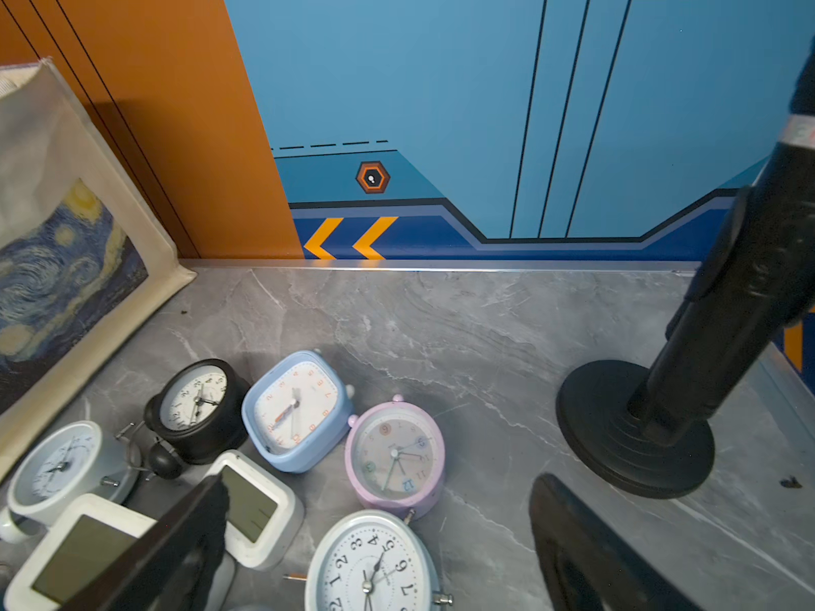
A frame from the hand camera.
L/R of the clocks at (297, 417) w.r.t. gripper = left
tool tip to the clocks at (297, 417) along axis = 0.177 m
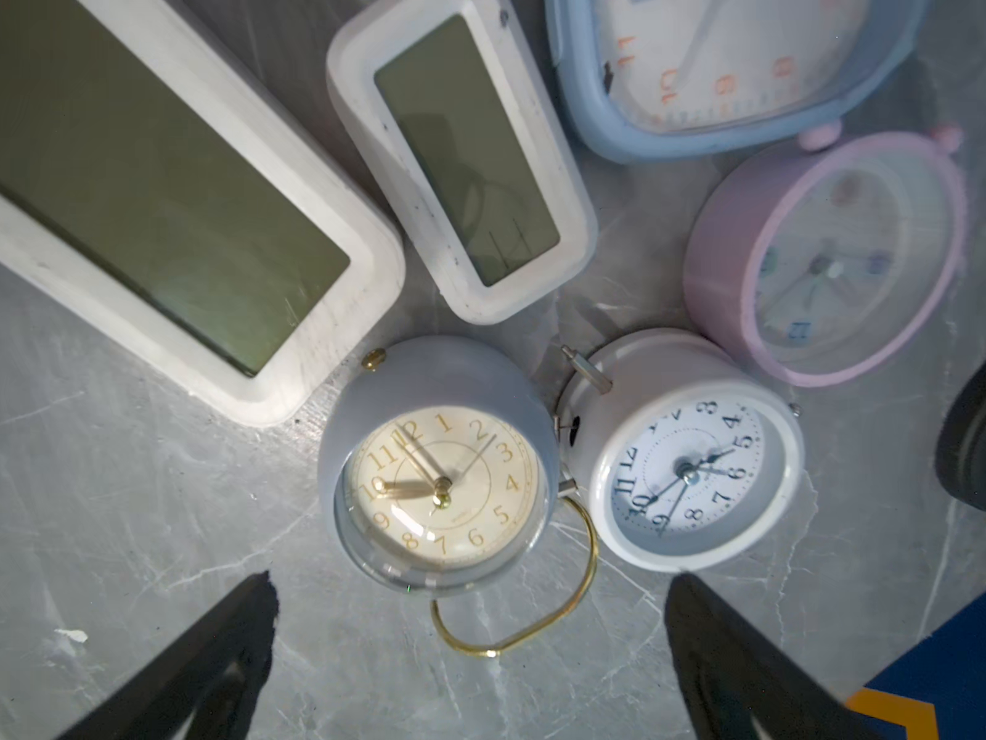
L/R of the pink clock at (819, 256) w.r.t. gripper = right
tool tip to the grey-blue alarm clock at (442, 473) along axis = 0.048 m
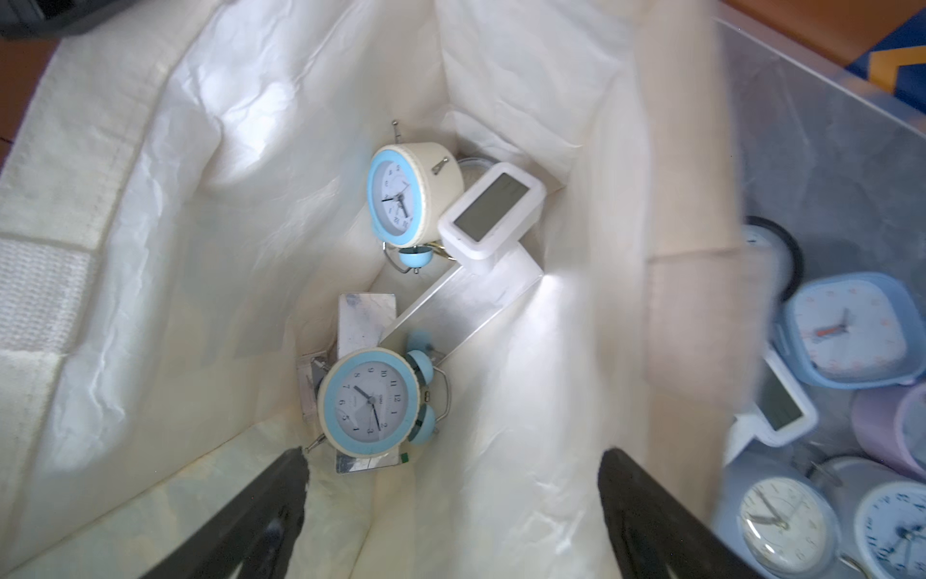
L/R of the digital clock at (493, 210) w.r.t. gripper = right
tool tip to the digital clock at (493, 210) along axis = 0.200 m
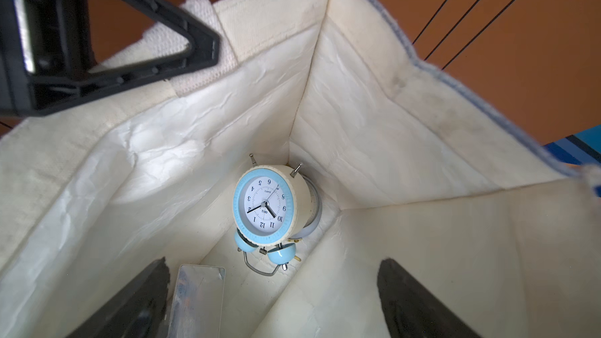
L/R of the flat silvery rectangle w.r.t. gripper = left
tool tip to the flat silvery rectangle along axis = 0.098 m
